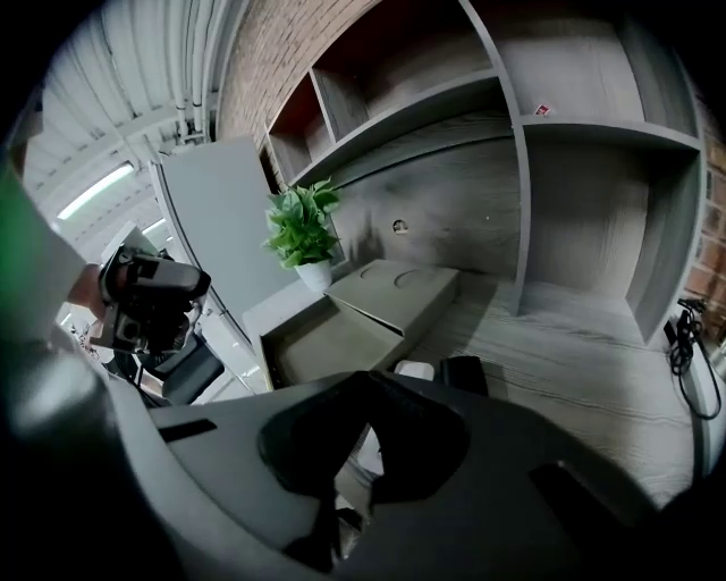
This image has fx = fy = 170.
the small black block seen at (x=463, y=371) camera depth: 16.9 centimeters.
farther object (the open box seen at (x=322, y=347) | the remote control seen at (x=414, y=369)): The open box.
which nearer the surface at (x=266, y=201) or the surface at (x=323, y=207): The surface at (x=323, y=207).
camera-to-surface at (x=490, y=275) distance: 34.3 centimeters.
the remote control seen at (x=414, y=369) / the open box seen at (x=322, y=347) distance: 16.9 centimeters.
